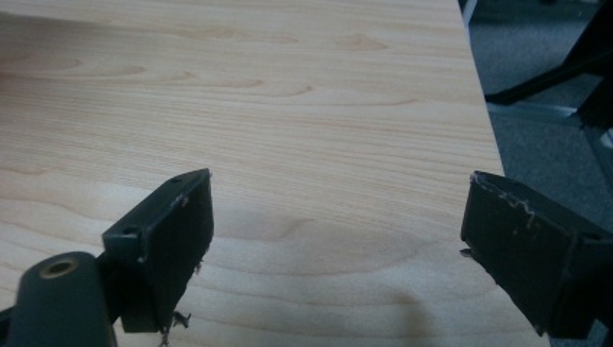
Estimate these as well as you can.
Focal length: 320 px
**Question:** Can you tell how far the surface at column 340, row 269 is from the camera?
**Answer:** around 126 mm

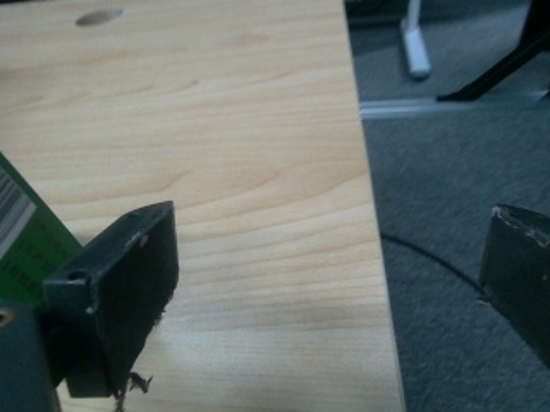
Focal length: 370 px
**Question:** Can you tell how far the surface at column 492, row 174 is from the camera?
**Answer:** around 1007 mm

